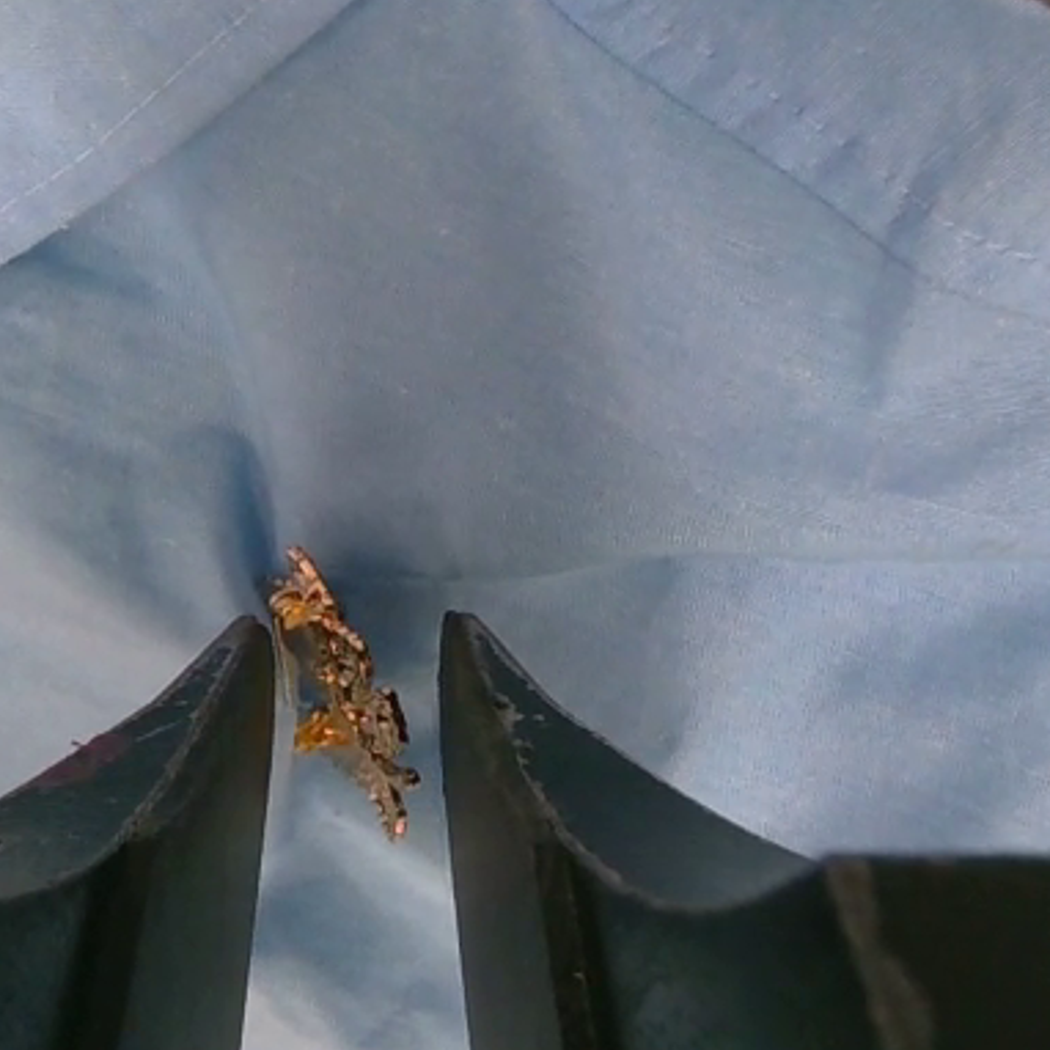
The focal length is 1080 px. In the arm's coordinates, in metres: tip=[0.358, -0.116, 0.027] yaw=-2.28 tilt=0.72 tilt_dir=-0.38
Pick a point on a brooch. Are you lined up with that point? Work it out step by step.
Brooch: pixel (342, 696)
Going straight down, the gripper lands at: (354, 636)
Error right in the picture ≈ -0.001 m
Error up in the picture ≈ -0.007 m
Picture right, in the arm's axes = (cos(yaw), sin(yaw)) = (cos(-2.28), sin(-2.28)) = (-0.651, -0.759)
Picture up, in the arm's axes = (-sin(yaw), cos(yaw)) = (0.759, -0.651)
Move = error right * picture right + error up * picture up = -0.001 * (-0.651, -0.759) + (-0.007) * (0.759, -0.651) = (-0.005, 0.005) m
Goal = tip + move = (0.358, -0.116) + (-0.005, 0.005) = (0.353, -0.111) m
Distance to move = sqrt((-0.005)^2 + 0.005^2) = 0.007 m
Lined up (within 0.02 m)? 0.007 < 0.02, so yes
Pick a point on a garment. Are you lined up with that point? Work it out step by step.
Garment: pixel (740, 317)
Going straight down, the gripper lands at: (354, 636)
Error right in the picture ≈ 0.047 m
Error up in the picture ≈ 0.045 m
Picture right, in the arm's axes = (cos(yaw), sin(yaw)) = (cos(-2.28), sin(-2.28)) = (-0.651, -0.759)
Picture up, in the arm's axes = (-sin(yaw), cos(yaw)) = (0.759, -0.651)
Move = error right * picture right + error up * picture up = 0.047 * (-0.651, -0.759) + 0.045 * (0.759, -0.651) = (0.004, -0.065) m
Goal = tip + move = (0.358, -0.116) + (0.004, -0.065) = (0.362, -0.181) m
Distance to move = sqrt(0.004^2 + (-0.065)^2) = 0.065 m
Lined up (within 0.02 m)? 0.065 >= 0.02, so no
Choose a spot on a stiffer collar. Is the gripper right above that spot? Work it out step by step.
Stiffer collar: pixel (56, 45)
Going straight down, the gripper lands at: (354, 636)
Error right in the picture ≈ -0.024 m
Error up in the picture ≈ 0.072 m
Picture right, in the arm's axes = (cos(yaw), sin(yaw)) = (cos(-2.28), sin(-2.28)) = (-0.651, -0.759)
Picture up, in the arm's axes = (-sin(yaw), cos(yaw)) = (0.759, -0.651)
Move = error right * picture right + error up * picture up = -0.024 * (-0.651, -0.759) + 0.072 * (0.759, -0.651) = (0.070, -0.029) m
Goal = tip + move = (0.358, -0.116) + (0.070, -0.029) = (0.428, -0.145) m
Distance to move = sqrt(0.070^2 + (-0.029)^2) = 0.076 m
Lined up (within 0.02 m)? 0.076 >= 0.02, so no
